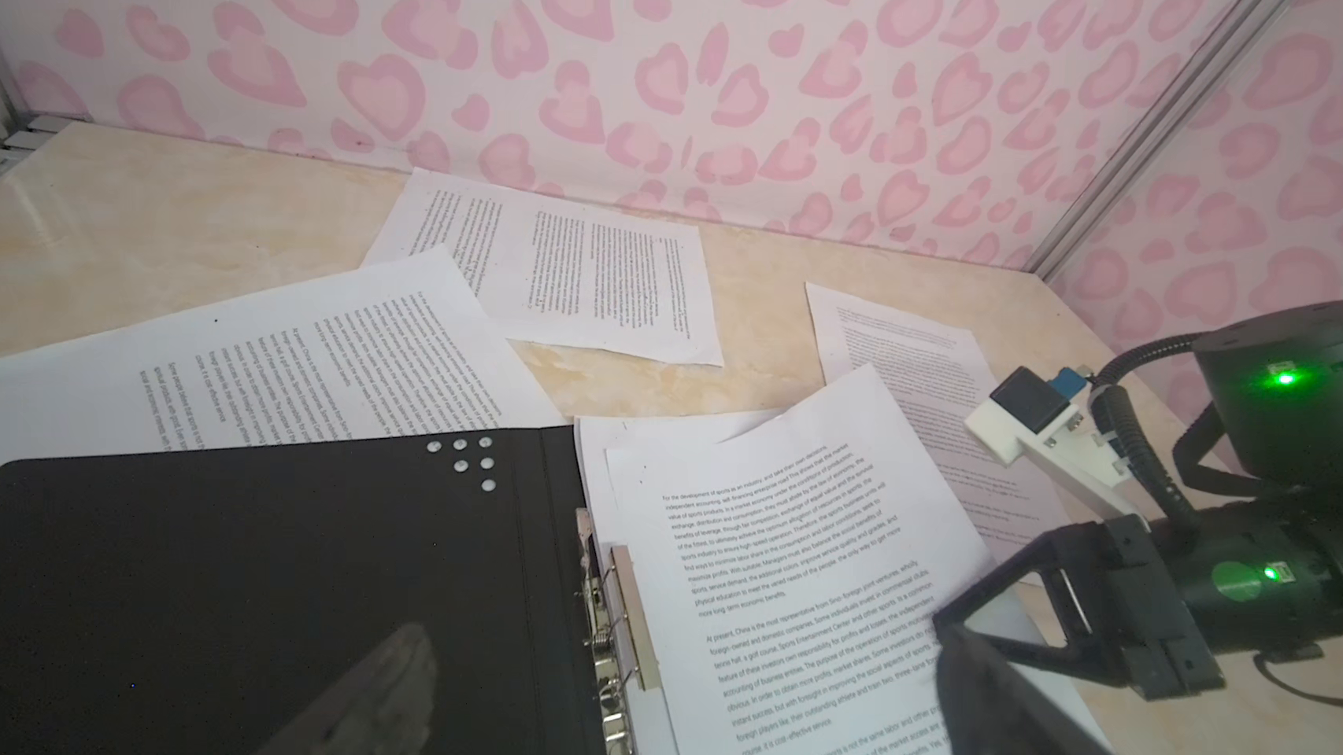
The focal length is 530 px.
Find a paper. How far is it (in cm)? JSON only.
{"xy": [596, 278], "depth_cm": 48.6}
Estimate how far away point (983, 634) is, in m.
0.282
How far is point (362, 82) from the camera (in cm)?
49.1
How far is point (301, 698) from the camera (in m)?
0.226
